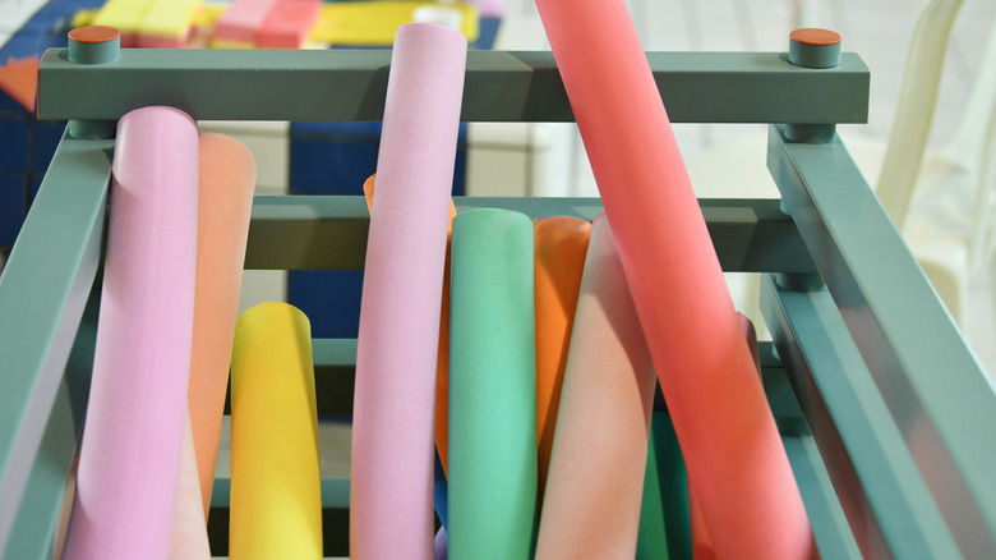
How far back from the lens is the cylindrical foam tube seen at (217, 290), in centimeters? 147.0
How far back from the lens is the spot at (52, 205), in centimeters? 142.5
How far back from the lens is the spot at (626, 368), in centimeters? 142.6
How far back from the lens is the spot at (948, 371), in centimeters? 131.3
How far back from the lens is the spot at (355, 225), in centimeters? 152.5
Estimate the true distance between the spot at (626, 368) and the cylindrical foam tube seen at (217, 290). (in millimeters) 349
